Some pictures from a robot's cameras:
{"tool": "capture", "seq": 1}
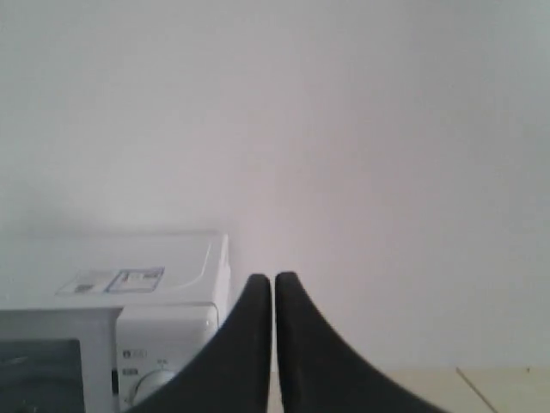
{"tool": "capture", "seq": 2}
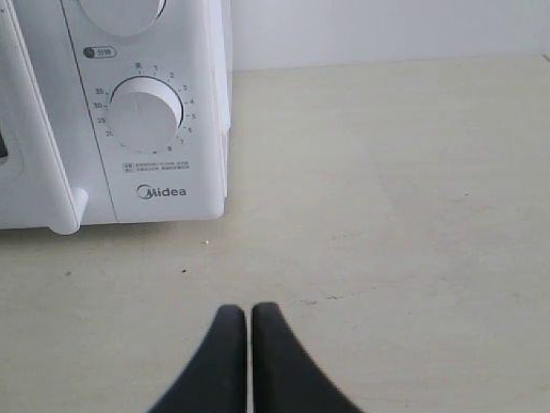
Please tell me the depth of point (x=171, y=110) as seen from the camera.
12.6in
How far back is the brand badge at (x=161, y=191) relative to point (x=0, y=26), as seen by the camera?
4.2in
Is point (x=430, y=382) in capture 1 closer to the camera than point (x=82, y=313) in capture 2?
no
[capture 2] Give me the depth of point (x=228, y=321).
4.2in
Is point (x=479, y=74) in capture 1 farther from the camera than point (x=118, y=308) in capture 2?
yes
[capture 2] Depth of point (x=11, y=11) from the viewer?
10.5in
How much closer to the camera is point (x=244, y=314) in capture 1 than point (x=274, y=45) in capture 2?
21.8in
